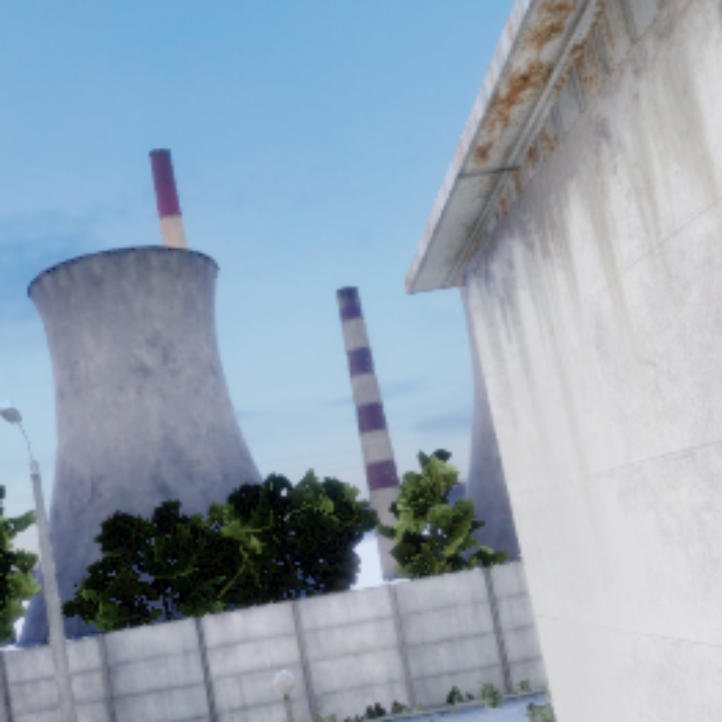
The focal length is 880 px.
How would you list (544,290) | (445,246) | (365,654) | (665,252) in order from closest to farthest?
(665,252) < (544,290) < (445,246) < (365,654)

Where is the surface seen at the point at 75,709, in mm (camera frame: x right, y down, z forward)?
(-8310, 10128, 23917)

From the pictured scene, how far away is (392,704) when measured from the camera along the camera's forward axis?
25.2 meters

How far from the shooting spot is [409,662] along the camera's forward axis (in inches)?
1010

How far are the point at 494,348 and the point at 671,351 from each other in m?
3.68

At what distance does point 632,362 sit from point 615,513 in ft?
4.63

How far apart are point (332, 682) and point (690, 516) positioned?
68.5ft

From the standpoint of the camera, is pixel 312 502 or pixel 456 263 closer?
pixel 456 263

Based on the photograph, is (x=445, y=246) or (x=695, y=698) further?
(x=445, y=246)

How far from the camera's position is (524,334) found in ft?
29.8

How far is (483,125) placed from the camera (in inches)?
307

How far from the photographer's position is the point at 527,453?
946 cm

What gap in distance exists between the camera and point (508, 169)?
28.3ft

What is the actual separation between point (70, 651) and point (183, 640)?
3.29m

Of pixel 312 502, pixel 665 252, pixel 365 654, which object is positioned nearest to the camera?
pixel 665 252

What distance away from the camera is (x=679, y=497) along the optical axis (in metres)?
6.55

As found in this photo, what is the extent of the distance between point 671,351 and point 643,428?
2.55 ft

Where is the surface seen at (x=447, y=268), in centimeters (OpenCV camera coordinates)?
(93, -102, 1057)

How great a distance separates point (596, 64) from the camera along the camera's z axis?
6.93m

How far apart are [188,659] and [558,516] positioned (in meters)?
18.9

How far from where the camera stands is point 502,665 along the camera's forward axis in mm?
26063

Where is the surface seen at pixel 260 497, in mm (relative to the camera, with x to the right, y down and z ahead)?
(-3694, 4909, 30632)

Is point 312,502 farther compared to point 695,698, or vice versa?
point 312,502
